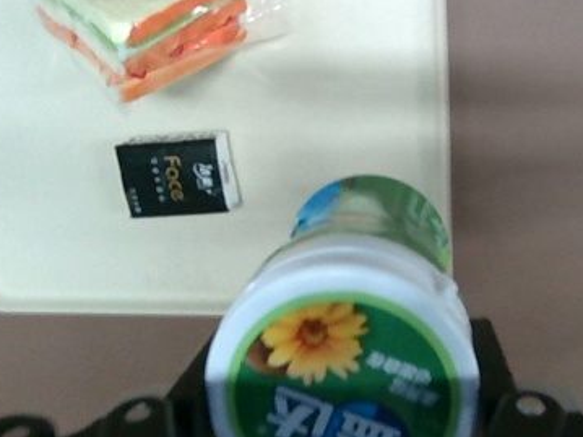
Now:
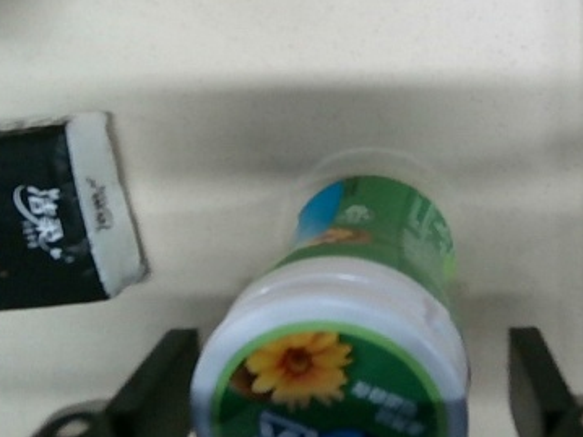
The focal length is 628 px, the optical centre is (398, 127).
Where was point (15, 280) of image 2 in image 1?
[190, 202]
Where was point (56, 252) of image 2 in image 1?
[209, 191]
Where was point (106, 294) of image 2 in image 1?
[227, 209]
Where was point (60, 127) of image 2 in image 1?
[213, 140]
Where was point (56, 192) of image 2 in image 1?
[210, 166]
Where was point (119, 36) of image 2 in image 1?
[233, 98]
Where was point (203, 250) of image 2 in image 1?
[267, 193]
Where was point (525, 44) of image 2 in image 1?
[409, 110]
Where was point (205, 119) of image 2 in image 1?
[270, 135]
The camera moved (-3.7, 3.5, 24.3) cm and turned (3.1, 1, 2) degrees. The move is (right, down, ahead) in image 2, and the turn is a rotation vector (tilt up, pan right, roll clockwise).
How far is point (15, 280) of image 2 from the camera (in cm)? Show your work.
Match in image 1: (190, 202)
Lens distortion: small
Without the rotation = (190, 202) rotated by (-3.1, -1, -2) degrees = (179, 245)
Shift in x = 179 - 15 = 164 px
Pixels from centre = 179 - 398 = -219 px
Depth = (focal length * move right - pixels from centre * move ahead) / shift = (628 * (-3.7) - (-219) * 24.3) / 164 = (-2323.6 - (-5321.7)) / 164 = 2998.1 / 164 = 18.3 cm
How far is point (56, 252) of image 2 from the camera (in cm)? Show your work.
Match in image 1: (209, 191)
Lens distortion: small
Without the rotation = (209, 191) rotated by (-3.1, -1, -2) degrees = (199, 233)
Shift in x = 199 - 56 = 143 px
Pixels from centre = 199 - 398 = -199 px
Depth = (focal length * move right - pixels from centre * move ahead) / shift = (628 * (-3.7) - (-199) * 24.3) / 143 = (-2323.6 - (-4835.7)) / 143 = 2512.1 / 143 = 17.6 cm
